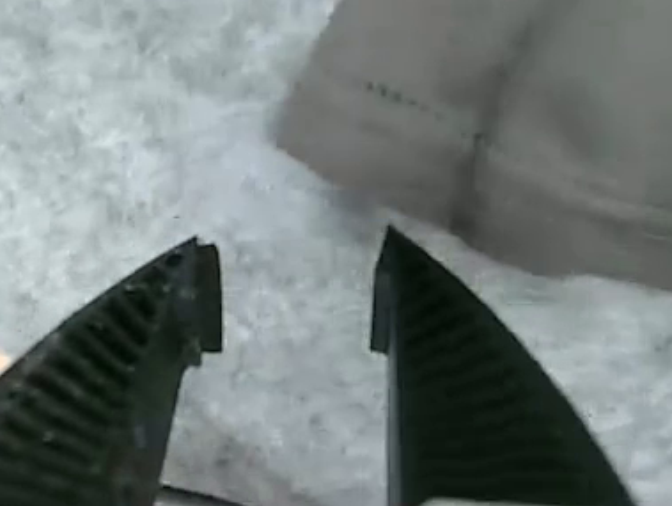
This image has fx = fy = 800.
Please tell me whether the surface at x=523, y=366 or the surface at x=242, y=368 is farther from the camera. the surface at x=242, y=368
Okay, the surface at x=156, y=322 versus the surface at x=523, y=240: which one's closer to the camera? the surface at x=156, y=322
If you measured straight from the surface at x=242, y=368 to the surface at x=300, y=132 with a ruler, what would you get? 6.1 cm
